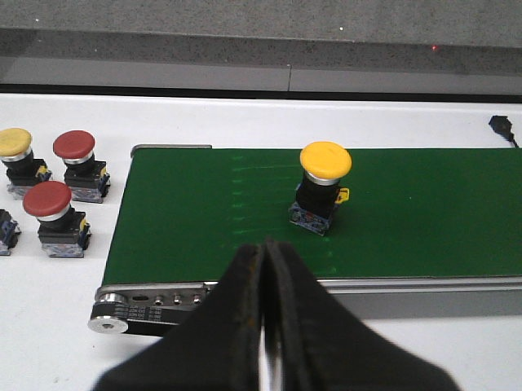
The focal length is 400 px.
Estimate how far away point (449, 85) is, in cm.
58.0
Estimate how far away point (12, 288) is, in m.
0.361
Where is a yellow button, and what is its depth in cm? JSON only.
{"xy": [325, 159], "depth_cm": 29.7}
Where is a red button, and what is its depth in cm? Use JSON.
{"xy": [75, 144], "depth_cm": 38.8}
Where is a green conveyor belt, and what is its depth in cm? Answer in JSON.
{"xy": [428, 212], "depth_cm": 36.0}
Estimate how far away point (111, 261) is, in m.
0.311
